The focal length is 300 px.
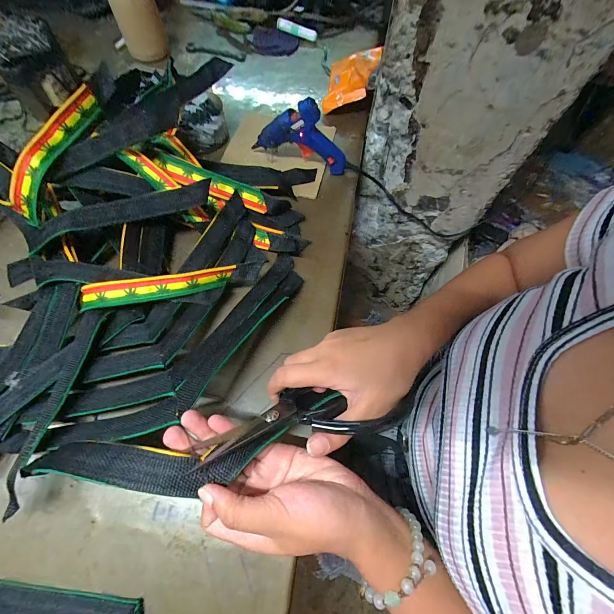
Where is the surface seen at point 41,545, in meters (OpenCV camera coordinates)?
(-0.235, 0.210, 0.255)

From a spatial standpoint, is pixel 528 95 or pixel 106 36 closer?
pixel 528 95

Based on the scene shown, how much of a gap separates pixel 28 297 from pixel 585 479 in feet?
1.749

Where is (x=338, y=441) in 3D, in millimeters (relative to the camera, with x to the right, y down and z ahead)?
(23, 102, 222)

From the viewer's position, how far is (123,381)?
0.961 feet

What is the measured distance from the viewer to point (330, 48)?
0.612m

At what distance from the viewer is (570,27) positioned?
0.269 metres

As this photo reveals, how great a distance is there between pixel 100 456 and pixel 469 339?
304 mm

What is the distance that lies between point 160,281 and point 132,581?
0.889ft

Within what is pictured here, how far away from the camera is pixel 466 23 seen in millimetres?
277

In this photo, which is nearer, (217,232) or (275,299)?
(275,299)

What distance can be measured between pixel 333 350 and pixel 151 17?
740mm

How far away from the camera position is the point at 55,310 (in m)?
0.326

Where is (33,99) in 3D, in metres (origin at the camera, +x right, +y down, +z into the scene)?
(-0.412, -0.311, 0.448)

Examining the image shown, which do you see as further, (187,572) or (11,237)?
(11,237)

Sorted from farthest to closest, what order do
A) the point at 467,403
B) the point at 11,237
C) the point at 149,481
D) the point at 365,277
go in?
the point at 365,277, the point at 11,237, the point at 467,403, the point at 149,481

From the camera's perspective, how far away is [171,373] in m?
0.281

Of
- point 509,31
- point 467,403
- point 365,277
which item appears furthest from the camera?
point 365,277

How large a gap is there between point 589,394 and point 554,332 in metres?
0.042

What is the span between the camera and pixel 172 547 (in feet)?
0.844

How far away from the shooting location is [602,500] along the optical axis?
5.64 inches

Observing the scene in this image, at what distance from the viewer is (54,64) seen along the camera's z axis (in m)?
0.439

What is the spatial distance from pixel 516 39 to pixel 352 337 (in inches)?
12.62
